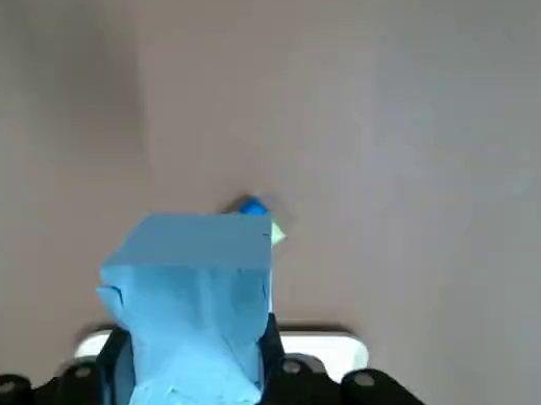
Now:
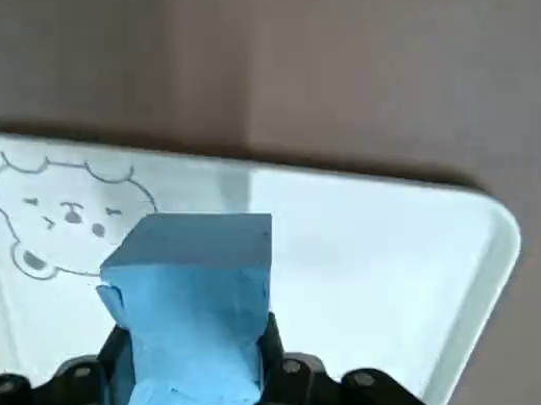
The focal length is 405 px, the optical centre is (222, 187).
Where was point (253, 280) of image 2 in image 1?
moved
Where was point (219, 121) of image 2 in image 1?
hidden
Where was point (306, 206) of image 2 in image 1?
hidden
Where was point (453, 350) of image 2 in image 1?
out of view
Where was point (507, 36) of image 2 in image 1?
[340, 283]
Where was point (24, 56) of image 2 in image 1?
hidden
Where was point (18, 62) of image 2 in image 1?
hidden
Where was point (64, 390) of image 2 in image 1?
on the gripper
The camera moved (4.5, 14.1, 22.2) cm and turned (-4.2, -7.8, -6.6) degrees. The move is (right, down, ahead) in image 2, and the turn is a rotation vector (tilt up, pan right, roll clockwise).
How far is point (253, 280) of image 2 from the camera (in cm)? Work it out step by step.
Match in image 1: it moved, so can't triangulate
Depth by eye ≈ 12.1 cm
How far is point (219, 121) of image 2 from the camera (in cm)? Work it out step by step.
Match in image 1: hidden, so can't triangulate
Depth by eye ≈ 19.2 cm
